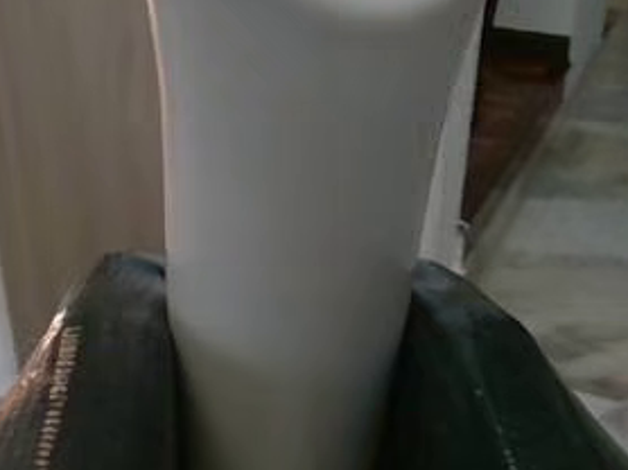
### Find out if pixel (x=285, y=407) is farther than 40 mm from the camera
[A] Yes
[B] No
[A] Yes

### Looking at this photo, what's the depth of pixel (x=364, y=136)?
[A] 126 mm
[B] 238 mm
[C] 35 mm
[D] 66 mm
[D] 66 mm

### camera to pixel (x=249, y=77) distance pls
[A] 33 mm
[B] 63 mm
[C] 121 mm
[B] 63 mm

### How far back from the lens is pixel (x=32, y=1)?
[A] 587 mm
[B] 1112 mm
[B] 1112 mm

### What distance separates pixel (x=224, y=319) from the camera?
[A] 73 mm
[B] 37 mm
[A] 73 mm

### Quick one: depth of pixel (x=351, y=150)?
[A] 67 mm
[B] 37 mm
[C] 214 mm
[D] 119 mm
[A] 67 mm

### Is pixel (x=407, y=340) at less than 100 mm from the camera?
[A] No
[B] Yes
[B] Yes

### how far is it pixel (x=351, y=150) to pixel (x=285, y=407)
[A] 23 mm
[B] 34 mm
[A] 23 mm

